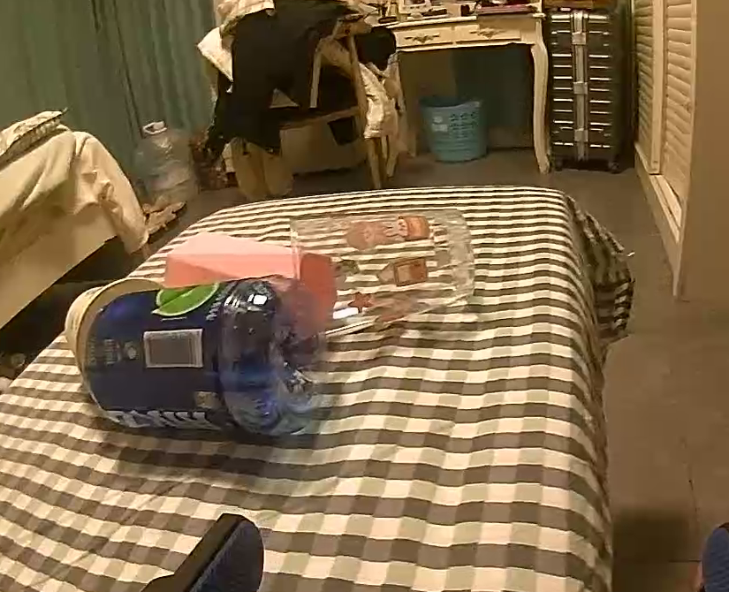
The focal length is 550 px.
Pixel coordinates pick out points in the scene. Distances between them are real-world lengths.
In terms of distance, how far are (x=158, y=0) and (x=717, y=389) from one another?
3591 mm

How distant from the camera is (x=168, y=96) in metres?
3.253

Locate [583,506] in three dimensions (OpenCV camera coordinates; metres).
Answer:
(0.077, 0.076, 0.174)

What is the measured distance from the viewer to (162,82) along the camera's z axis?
3224 mm

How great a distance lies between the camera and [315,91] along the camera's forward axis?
1.652 m

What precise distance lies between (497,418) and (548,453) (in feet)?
0.100

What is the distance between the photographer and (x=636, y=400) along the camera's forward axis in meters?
0.911

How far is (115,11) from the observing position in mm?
3073

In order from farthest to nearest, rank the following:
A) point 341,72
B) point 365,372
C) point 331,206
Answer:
point 341,72 > point 331,206 > point 365,372

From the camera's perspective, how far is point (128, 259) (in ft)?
5.923

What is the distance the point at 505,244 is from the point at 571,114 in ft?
6.509

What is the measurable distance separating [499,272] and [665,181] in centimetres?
163.8

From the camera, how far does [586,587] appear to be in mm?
146

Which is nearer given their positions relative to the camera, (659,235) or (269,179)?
(659,235)

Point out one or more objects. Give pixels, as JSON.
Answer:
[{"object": "clear plastic container", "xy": [389, 260]}]

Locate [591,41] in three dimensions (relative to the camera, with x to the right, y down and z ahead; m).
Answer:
(0.847, -1.058, 1.895)

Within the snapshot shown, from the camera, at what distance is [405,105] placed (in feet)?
8.621

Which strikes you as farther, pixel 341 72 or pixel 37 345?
pixel 341 72
